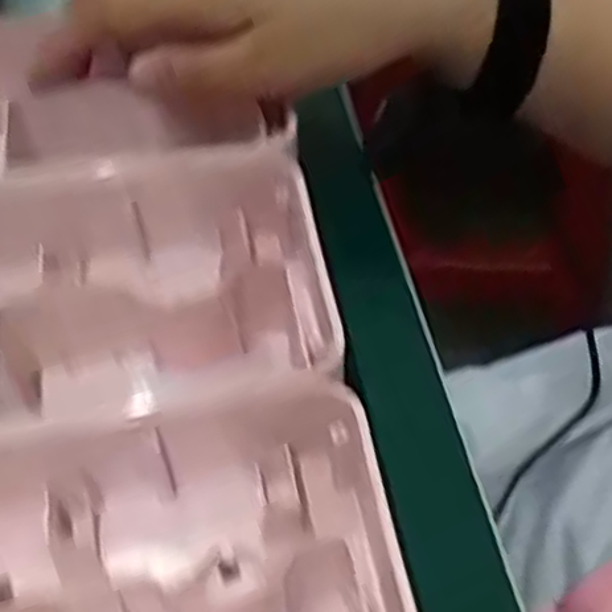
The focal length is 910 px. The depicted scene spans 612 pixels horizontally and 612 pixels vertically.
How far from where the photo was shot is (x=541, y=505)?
39.4cm

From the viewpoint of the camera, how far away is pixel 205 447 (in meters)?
0.262

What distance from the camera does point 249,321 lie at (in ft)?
1.022

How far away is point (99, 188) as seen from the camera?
327mm

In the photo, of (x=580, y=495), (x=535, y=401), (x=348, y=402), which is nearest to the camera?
(x=348, y=402)

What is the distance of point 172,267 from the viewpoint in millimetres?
349

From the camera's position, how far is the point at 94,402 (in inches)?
12.92

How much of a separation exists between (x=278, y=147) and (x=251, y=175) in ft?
0.045

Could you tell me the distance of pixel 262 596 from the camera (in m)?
0.247

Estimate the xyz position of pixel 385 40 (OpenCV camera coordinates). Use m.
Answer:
(0.029, -0.096, 0.338)

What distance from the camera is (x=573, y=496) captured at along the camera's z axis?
15.09 inches

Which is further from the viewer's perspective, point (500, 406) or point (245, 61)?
point (500, 406)

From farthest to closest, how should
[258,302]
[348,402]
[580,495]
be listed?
[580,495]
[258,302]
[348,402]

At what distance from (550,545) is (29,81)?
278 millimetres

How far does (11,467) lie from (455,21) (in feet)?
0.716

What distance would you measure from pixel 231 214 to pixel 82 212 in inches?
2.00

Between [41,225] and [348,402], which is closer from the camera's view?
[348,402]

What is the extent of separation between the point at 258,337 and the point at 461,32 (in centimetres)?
13.8

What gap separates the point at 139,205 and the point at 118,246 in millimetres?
19

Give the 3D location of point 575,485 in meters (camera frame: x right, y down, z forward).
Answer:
(0.117, 0.078, 0.383)

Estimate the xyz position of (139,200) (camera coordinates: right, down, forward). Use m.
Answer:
(-0.057, -0.036, 0.332)

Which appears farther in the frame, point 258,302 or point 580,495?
point 580,495

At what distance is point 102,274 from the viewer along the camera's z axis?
34.8cm
